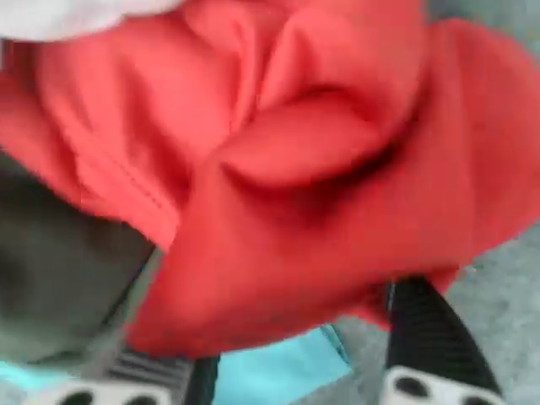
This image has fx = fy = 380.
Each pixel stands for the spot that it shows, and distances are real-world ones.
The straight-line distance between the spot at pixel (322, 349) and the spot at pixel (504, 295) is 9.5 cm.
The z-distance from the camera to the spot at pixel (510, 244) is 17.9 cm.
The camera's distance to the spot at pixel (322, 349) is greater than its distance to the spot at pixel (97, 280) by 6.4 cm.
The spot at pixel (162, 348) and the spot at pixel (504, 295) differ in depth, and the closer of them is the spot at pixel (162, 348).
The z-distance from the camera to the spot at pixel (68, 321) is 12.0 cm.
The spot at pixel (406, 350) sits 8.5 cm from the camera.
